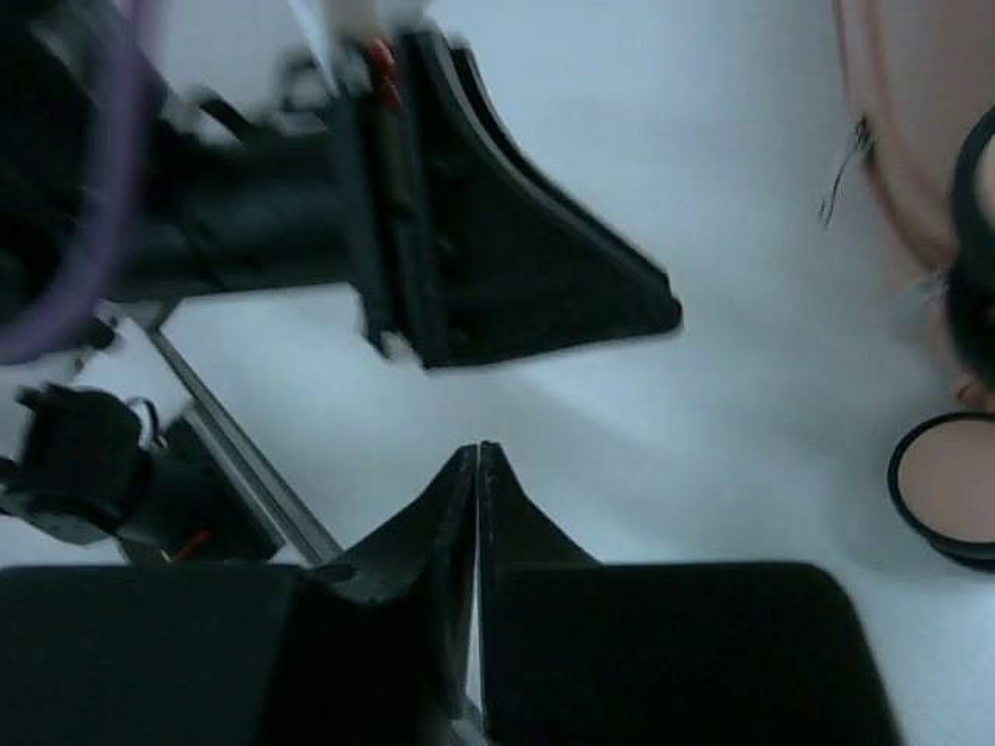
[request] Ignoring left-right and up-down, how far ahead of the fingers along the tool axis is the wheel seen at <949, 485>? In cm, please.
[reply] About 4.6cm.
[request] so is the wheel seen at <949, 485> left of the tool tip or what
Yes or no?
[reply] No.
